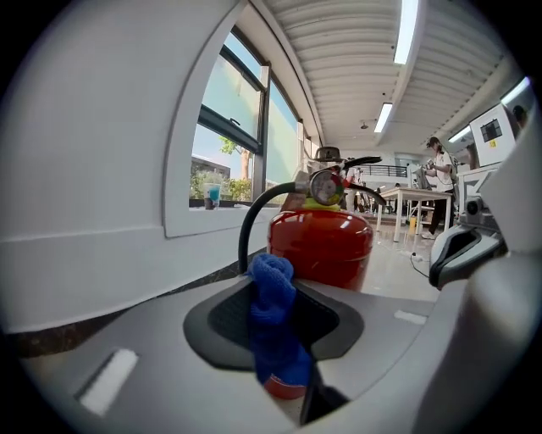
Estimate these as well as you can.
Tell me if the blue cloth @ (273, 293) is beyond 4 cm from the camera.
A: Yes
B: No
A
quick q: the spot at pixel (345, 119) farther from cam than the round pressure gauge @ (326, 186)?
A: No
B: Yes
B
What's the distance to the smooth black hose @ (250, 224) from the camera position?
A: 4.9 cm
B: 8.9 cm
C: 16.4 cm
C
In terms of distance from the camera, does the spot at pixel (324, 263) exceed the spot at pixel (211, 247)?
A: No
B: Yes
A
